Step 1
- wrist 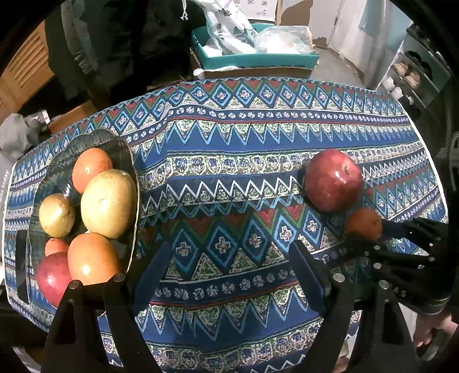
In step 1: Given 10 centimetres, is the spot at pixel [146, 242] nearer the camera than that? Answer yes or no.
no
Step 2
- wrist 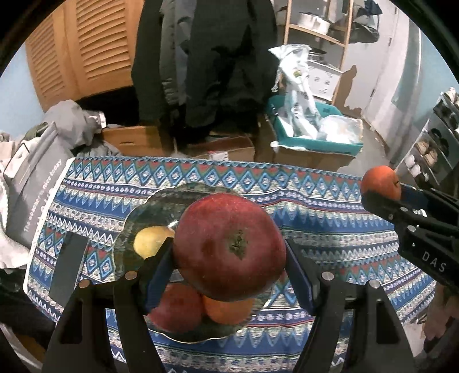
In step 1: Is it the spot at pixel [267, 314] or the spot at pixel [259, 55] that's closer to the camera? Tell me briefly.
The spot at pixel [267, 314] is the nearer one.
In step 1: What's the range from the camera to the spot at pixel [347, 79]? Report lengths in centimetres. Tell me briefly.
Maybe 92.7 centimetres.
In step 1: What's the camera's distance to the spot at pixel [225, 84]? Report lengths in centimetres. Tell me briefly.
That's 23.7 centimetres.
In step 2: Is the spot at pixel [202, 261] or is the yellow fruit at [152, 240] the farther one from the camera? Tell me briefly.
The yellow fruit at [152, 240], it's more distant.
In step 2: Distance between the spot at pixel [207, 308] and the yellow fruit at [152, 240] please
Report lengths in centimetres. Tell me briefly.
roughly 12.0 centimetres
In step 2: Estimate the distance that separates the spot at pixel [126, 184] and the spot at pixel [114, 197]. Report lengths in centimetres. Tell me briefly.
Best guess: 3.9 centimetres.
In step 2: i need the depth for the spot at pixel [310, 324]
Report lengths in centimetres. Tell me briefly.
Depth: 18.9 centimetres.
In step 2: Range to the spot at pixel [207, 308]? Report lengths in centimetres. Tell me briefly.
The camera is 17.4 centimetres from the spot at pixel [207, 308].
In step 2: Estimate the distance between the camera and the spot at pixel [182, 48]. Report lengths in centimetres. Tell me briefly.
35.2 centimetres or so.
